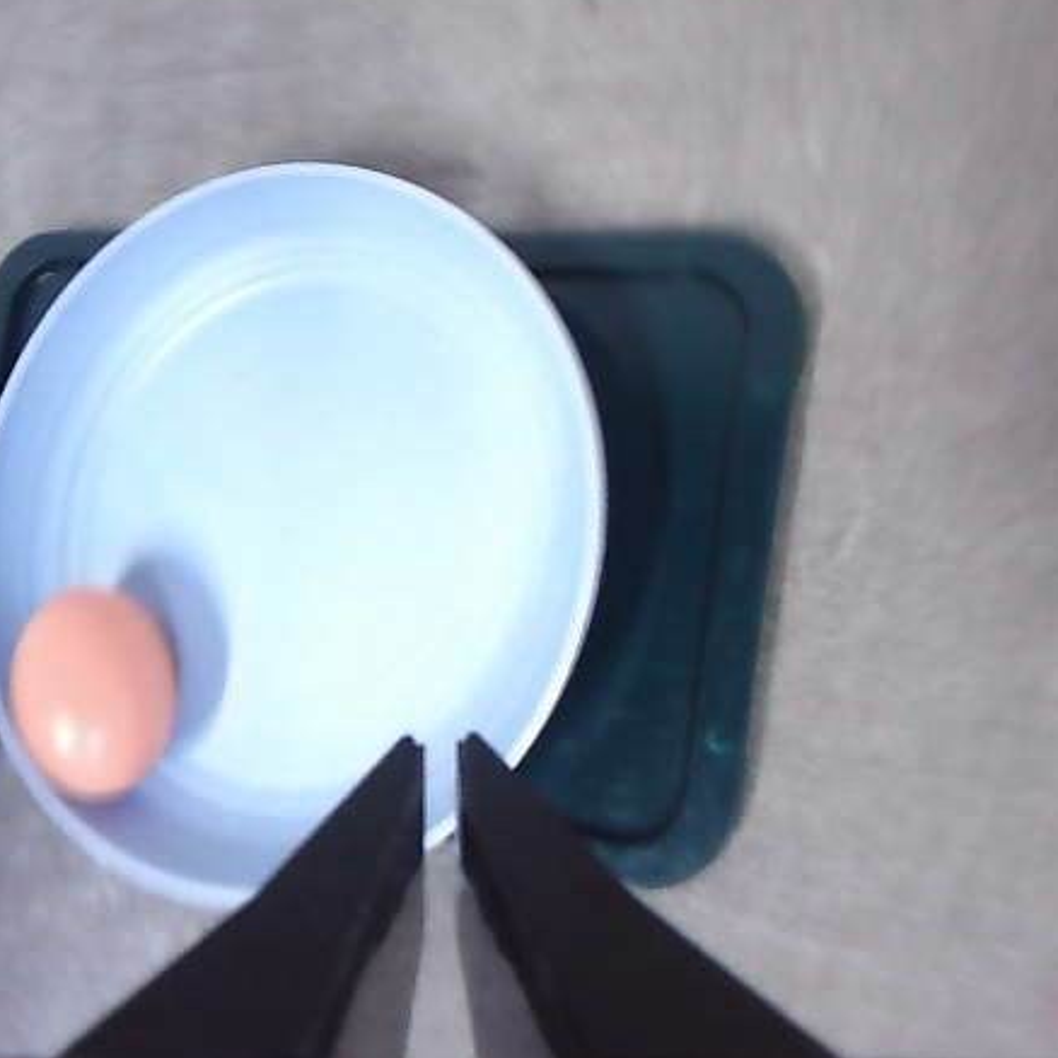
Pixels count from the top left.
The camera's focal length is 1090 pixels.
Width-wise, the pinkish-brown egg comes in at 4.4 centimetres.
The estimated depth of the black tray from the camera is 27.8 centimetres.
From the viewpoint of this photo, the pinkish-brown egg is 28.9 centimetres away.
